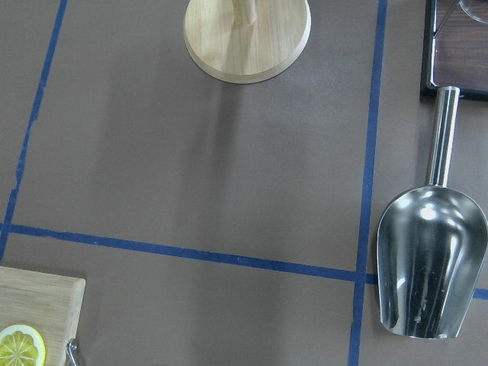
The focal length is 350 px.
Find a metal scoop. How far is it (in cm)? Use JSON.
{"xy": [432, 232], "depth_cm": 32.9}
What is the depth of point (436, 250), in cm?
32.8
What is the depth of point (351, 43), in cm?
40.9
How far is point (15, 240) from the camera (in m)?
0.405
